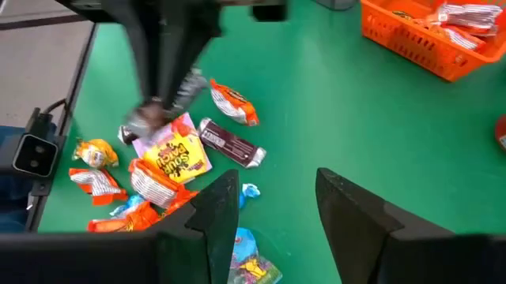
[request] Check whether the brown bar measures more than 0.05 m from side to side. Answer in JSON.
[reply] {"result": false}
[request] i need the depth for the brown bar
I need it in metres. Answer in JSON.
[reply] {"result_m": 0.298}
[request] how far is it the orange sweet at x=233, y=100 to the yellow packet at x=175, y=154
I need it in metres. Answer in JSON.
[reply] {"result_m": 0.093}
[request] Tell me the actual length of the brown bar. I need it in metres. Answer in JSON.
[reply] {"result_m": 0.085}
